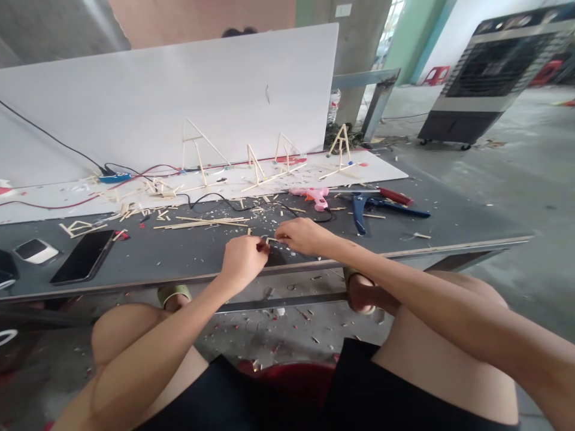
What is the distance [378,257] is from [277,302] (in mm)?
585

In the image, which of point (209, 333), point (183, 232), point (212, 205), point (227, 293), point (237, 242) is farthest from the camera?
point (209, 333)

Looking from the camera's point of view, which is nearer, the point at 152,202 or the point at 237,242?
the point at 237,242

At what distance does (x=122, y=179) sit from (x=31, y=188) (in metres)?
0.430

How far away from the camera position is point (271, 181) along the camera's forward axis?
603 mm

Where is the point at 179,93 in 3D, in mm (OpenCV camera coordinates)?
(-361, -544, 591)

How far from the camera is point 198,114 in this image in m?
0.633

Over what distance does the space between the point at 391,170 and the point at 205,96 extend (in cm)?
67.8

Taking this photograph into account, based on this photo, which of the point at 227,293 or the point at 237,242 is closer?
the point at 227,293

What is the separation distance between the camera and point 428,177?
651 millimetres

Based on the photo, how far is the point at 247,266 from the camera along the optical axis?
11.57 inches

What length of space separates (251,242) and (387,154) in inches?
27.69

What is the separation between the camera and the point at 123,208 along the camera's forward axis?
1.652 ft

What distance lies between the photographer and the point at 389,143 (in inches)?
116.59

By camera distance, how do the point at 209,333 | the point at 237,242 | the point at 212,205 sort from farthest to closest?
the point at 209,333, the point at 212,205, the point at 237,242

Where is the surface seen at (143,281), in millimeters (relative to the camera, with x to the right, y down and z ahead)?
(-287, 176, 338)

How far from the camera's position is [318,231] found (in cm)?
33.1

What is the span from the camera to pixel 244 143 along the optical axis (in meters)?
0.691

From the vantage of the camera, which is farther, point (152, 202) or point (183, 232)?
point (152, 202)

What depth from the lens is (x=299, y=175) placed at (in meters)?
0.632

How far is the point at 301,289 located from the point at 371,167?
0.837 m

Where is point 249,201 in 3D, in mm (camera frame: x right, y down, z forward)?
(-109, -51, 528)

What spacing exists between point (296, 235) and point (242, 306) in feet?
2.004
